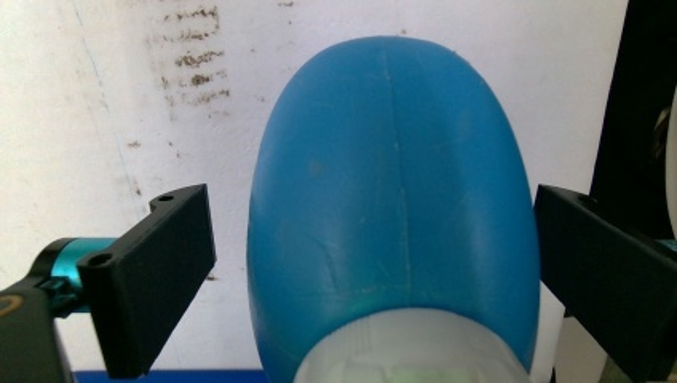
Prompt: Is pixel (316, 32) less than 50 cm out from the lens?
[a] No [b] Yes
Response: [b]

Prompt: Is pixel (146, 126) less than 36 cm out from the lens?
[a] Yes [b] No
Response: [a]

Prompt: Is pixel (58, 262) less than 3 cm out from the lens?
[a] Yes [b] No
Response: [b]

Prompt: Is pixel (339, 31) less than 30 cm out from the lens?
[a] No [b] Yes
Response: [b]

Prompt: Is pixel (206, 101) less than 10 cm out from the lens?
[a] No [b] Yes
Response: [a]

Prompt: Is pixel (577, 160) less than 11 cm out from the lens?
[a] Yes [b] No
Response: [b]

